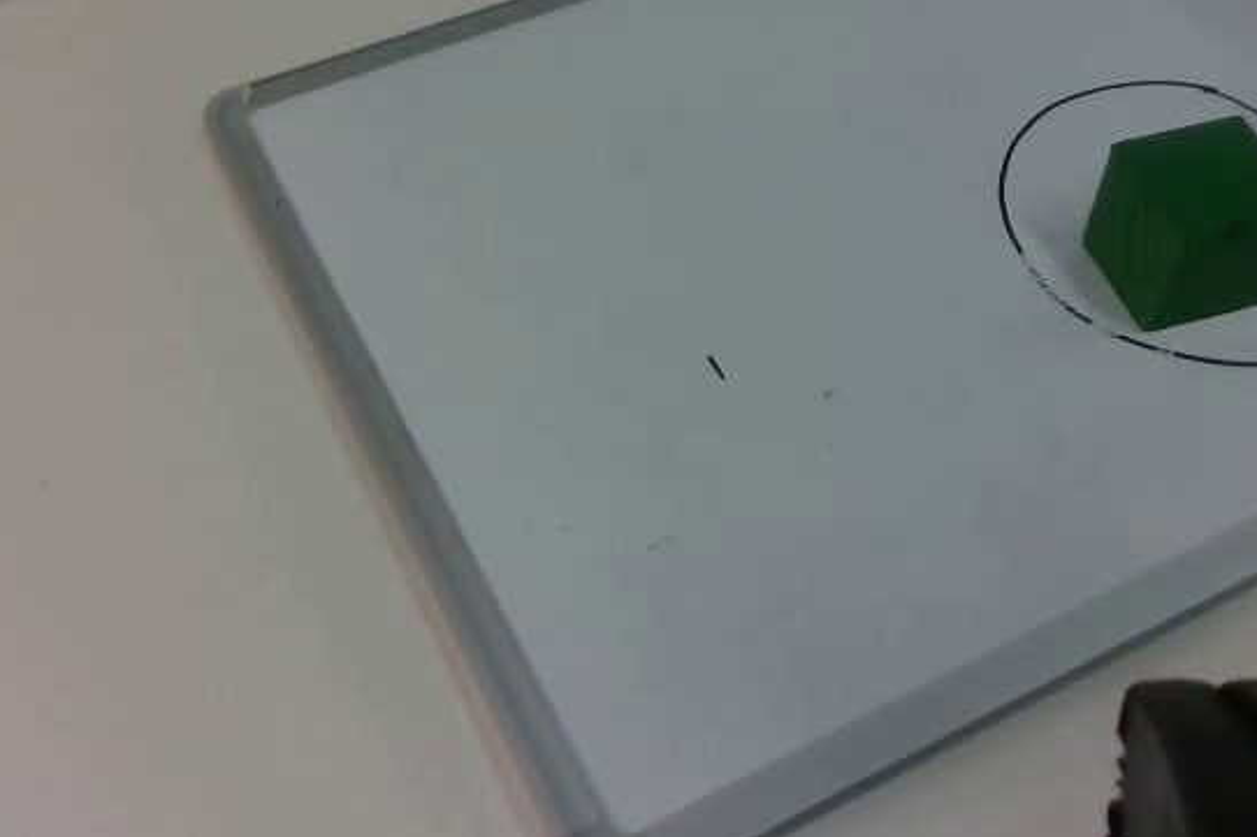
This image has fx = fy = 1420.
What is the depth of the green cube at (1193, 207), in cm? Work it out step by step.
True size ~ 6.7 cm
Endpoints: (1175, 130), (1219, 313)
Size in the image = sqrt((1219 - 1175)**2 + (313 - 130)**2) = 188 px
Depth = focal length * true size / size in the image = 1420 * 6.7 / 188 = 50.6 cm
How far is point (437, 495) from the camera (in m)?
0.47
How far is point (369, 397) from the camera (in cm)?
50.5
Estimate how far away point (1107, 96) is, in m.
0.60
